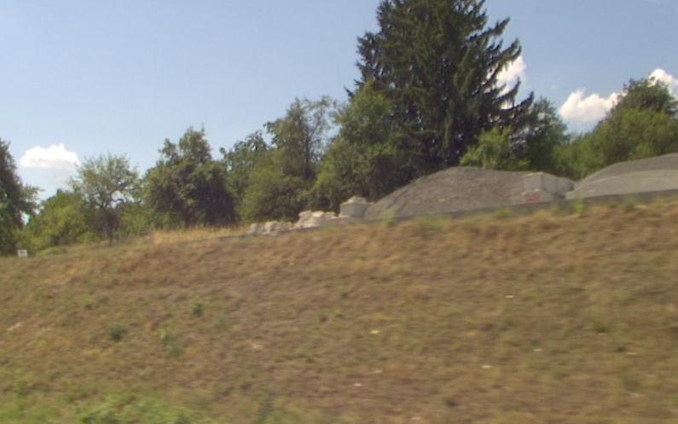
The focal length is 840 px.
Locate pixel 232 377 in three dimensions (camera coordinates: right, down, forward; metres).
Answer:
(-1.72, 2.55, 13.21)

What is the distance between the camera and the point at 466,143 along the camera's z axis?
66.7 metres

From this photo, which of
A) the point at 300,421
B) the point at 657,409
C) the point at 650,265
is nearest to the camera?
the point at 657,409

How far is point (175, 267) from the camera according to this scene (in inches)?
695

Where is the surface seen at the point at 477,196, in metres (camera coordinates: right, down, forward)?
(4.91, -0.47, 31.27)

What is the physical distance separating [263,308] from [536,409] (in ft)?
18.7

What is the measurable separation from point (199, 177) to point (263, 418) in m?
54.7

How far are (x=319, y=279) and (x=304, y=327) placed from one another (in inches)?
62.9

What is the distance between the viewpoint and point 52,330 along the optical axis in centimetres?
1653

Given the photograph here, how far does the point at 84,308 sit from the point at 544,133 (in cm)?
5103

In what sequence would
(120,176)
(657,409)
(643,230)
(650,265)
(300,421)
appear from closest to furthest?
(657,409) → (300,421) → (650,265) → (643,230) → (120,176)

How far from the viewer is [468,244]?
15246mm

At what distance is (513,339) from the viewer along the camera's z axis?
40.6ft

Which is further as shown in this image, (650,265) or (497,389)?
(650,265)

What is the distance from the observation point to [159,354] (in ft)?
47.5

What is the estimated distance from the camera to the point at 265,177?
65396mm

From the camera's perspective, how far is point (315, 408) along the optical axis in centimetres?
1194

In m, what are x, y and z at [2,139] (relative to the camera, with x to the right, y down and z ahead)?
(-28.10, -5.90, 68.17)

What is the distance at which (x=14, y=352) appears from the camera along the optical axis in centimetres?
1597

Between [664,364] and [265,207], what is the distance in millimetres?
62399

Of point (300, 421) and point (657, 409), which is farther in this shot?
point (300, 421)

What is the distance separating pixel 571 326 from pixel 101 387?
7619mm

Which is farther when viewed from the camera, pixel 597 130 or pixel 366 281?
pixel 597 130
